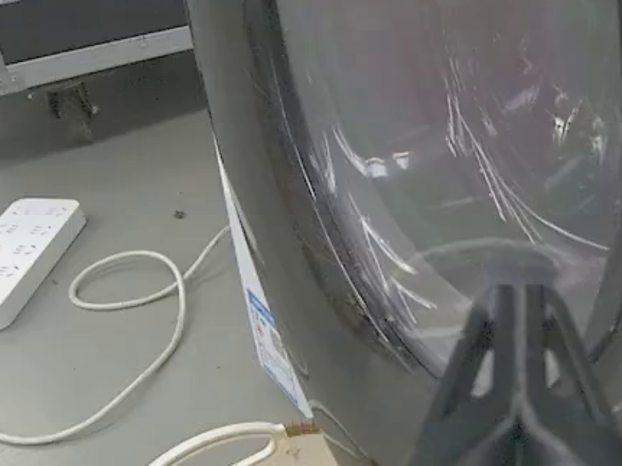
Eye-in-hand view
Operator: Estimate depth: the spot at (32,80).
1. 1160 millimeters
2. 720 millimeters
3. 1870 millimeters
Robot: 1
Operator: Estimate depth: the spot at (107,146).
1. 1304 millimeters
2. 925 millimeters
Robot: 1
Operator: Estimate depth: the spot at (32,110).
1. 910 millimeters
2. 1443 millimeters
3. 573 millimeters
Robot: 2
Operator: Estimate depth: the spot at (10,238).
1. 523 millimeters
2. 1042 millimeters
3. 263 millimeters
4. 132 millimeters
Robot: 2
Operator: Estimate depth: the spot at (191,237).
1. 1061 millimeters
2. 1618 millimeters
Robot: 1
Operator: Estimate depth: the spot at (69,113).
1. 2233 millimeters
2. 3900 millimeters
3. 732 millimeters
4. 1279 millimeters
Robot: 4
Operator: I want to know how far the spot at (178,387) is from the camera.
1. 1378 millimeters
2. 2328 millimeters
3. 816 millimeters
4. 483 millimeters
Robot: 3
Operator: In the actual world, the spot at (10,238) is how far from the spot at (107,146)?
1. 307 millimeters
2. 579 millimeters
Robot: 1
